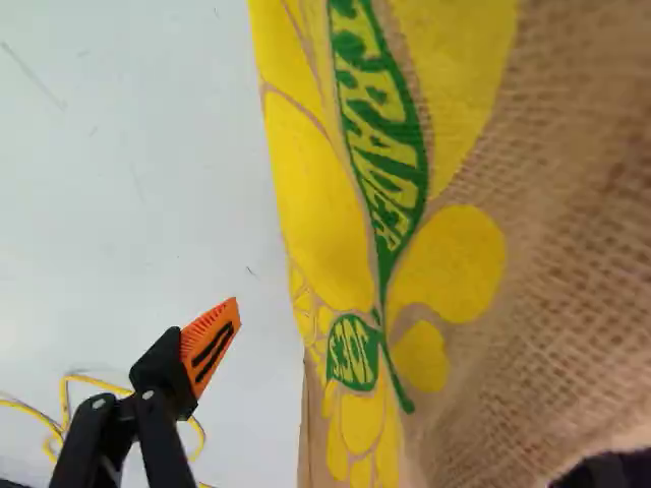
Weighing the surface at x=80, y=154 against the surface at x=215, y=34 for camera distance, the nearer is the surface at x=215, y=34.
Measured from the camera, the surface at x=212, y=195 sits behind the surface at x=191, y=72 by 7 cm.
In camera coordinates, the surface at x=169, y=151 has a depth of 29 cm.
